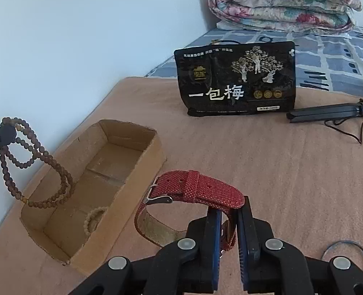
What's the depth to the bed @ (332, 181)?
0.280 metres
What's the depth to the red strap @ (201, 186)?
0.107 metres
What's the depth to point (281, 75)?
0.376 metres
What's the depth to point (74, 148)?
0.408 metres
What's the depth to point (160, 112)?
0.525 metres
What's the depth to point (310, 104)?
0.415 metres
